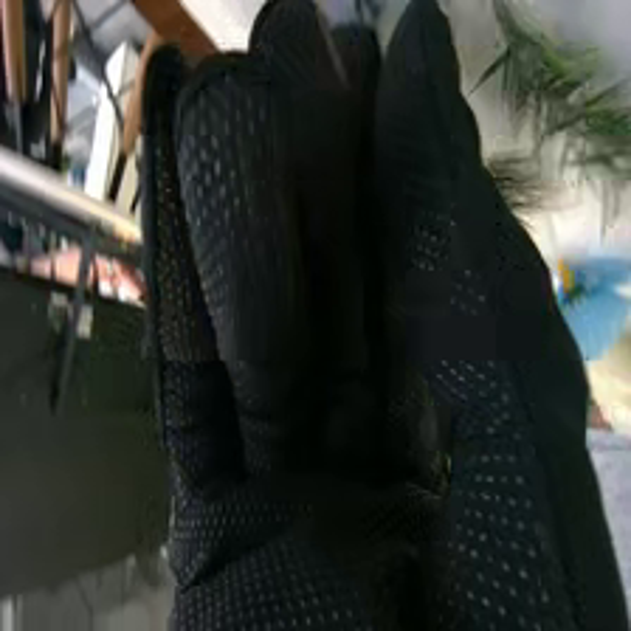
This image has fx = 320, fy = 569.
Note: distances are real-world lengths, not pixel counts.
Q: From pixel <85, 477>, how far is pixel <77, 553>?
A: 9.4 centimetres.
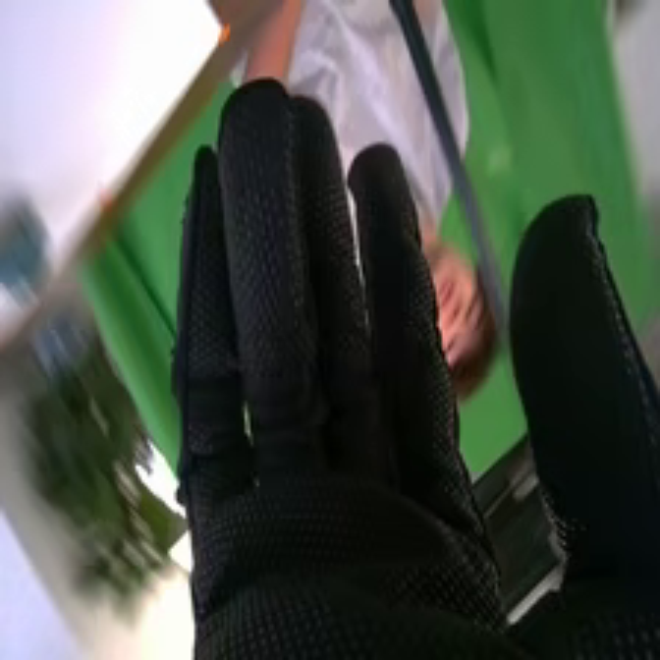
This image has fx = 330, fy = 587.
Q: From pixel <142, 119>, how far is the small blue-grey flower seen at <22, 248>?
A: 10.8 centimetres.
